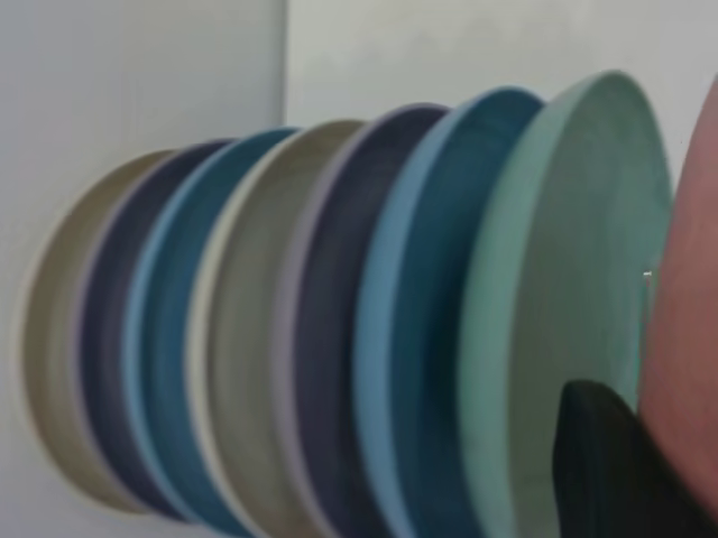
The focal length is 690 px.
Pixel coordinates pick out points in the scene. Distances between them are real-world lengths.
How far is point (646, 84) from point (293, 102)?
230mm

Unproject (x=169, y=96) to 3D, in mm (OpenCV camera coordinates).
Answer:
(-102, -94, 358)

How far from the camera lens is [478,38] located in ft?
1.36

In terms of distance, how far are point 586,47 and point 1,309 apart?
1.055 ft

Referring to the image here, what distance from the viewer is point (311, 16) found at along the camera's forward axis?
0.47m

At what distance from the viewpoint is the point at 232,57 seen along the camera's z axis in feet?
1.29

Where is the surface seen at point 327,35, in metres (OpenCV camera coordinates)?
(-0.027, -0.163, 0.465)

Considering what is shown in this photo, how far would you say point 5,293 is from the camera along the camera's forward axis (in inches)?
11.66

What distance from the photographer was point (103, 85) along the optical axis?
33.2 cm

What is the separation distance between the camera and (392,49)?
444 mm

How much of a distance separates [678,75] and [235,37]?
0.792 feet

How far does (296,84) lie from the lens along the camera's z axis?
475mm

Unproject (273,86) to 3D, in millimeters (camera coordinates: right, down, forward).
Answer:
(-58, -118, 428)

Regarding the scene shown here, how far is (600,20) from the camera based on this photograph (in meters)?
0.38

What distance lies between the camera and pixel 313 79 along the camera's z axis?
469 mm

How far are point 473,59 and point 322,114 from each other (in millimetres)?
111

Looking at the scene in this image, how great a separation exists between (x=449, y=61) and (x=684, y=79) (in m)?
0.14

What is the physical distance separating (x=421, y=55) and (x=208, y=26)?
0.433 feet
